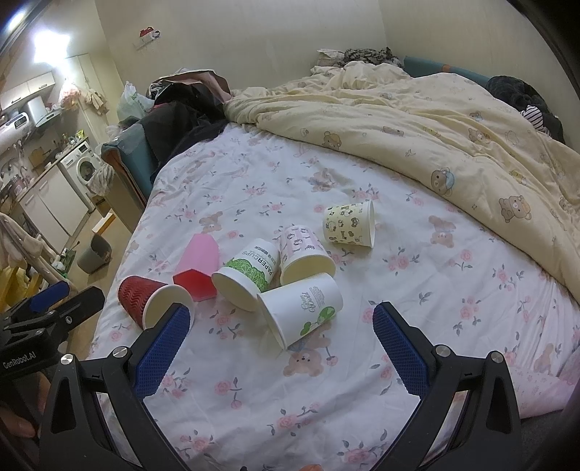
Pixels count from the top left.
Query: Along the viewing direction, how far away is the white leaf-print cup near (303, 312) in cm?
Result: About 22 cm.
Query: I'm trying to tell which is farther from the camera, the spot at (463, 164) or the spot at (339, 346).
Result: The spot at (463, 164) is the more distant one.
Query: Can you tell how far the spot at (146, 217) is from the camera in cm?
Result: Close to 48 cm.
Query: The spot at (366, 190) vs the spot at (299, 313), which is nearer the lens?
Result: It looks like the spot at (299, 313) is nearer.
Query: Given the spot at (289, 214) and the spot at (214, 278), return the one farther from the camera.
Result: The spot at (289, 214) lies farther out.
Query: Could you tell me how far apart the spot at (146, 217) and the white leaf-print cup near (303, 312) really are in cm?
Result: Straight line: 46 cm.
